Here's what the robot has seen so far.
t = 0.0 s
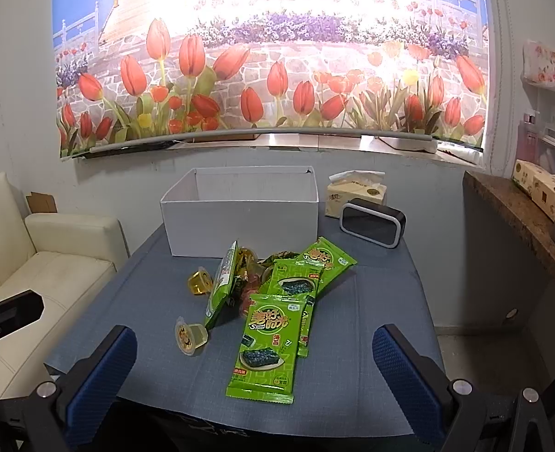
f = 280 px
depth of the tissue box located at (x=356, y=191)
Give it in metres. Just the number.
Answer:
0.632
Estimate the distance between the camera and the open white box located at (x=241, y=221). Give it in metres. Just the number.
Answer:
0.500
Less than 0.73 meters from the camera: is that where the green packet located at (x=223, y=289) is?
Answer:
Yes.
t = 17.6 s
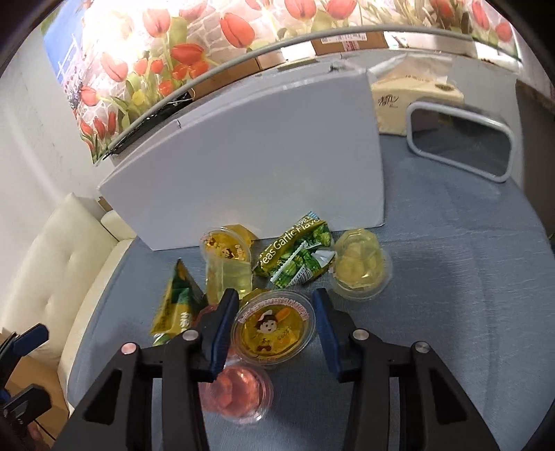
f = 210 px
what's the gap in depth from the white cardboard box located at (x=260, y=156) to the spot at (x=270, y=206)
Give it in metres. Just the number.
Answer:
0.034
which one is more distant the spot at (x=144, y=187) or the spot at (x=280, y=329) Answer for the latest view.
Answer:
spot at (x=144, y=187)
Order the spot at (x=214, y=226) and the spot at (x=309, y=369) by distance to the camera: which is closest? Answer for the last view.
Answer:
spot at (x=309, y=369)
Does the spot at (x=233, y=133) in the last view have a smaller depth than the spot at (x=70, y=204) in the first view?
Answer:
Yes.
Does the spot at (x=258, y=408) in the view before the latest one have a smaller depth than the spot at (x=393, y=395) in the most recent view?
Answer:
No.
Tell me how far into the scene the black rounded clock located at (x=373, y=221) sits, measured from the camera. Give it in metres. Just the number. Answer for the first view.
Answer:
0.567
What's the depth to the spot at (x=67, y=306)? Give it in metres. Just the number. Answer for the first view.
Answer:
0.748
